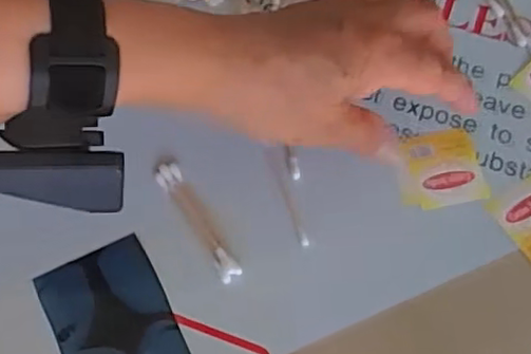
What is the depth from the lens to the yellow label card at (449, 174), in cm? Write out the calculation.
Edges: (399, 176), (479, 162)
True size across the line of sight ~ 4.5 cm
Apparent size = sqrt((479 - 399)**2 + (176 - 162)**2) = 81 px
Focal length ~ 680 px
Distance = focal length * true size / apparent size = 680 * 4.5 / 81 = 37.8 cm
